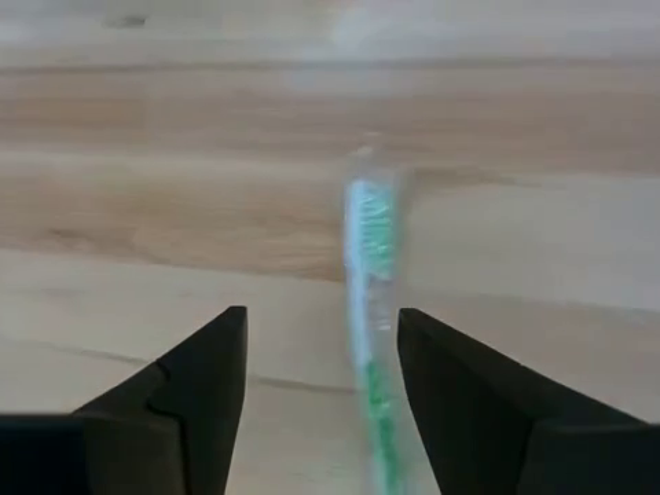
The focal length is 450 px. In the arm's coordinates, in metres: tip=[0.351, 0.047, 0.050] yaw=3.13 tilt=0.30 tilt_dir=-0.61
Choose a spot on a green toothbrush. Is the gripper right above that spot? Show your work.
Green toothbrush: at (370, 310)
Spot straight below the gripper: (349, 268)
Error right in the image ≈ 0.008 m
Error up in the image ≈ -0.016 m
Image right, in the arm's axes = (cos(yaw), sin(yaw)) = (cos(3.13), sin(3.13)) = (-1.000, 0.012)
Image up, in the arm's axes = (-sin(yaw), cos(yaw)) = (-0.012, -1.000)
Move = error right × image right + error up × image up = 0.008 × (-1.000, 0.012) + (-0.016) × (-0.012, -1.000) = (-0.008, 0.016) m
Target = tip + move = (0.351, 0.047) + (-0.008, 0.016) = (0.343, 0.063) m
Length of the move = √((-0.008)² + 0.016²) = 0.018 m
Lined up (within 0.02 m)? 0.018 < 0.02, so yes
